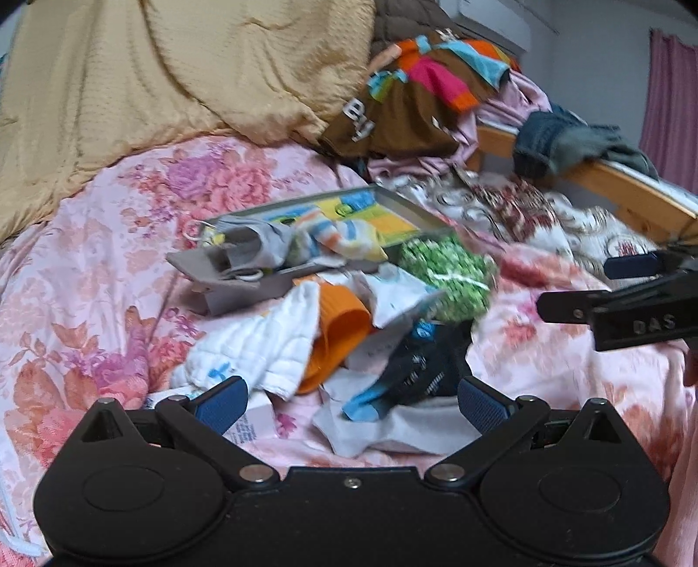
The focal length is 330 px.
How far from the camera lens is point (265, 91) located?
0.731 m

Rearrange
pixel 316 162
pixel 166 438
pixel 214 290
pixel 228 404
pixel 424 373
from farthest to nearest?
pixel 316 162 > pixel 214 290 > pixel 424 373 > pixel 228 404 > pixel 166 438

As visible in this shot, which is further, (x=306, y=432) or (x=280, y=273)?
(x=280, y=273)

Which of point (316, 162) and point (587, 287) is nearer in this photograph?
point (587, 287)

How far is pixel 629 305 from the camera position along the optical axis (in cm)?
10.1

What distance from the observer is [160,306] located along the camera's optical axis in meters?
0.336

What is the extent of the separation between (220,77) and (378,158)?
49.9 cm

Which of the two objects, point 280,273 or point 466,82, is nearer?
point 280,273

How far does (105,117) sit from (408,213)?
2.392ft

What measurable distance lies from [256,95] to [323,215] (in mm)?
568

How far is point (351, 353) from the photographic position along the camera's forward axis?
11.41 inches

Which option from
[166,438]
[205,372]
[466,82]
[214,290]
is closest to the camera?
[166,438]

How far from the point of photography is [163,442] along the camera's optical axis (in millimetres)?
81

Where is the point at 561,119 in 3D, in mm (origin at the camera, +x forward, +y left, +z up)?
(475, -414, 361)

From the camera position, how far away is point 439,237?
0.418m

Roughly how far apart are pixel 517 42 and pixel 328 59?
160.2 cm

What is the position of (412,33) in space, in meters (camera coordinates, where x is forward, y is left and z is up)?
(0.658, -0.161, 0.731)

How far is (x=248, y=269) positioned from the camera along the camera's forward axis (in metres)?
0.329

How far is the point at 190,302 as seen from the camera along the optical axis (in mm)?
365

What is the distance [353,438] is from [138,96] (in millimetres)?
864

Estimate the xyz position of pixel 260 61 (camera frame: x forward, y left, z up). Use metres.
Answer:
(0.741, 0.274, 0.706)

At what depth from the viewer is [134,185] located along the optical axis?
19.96 inches

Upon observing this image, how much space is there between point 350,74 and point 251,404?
80.8cm
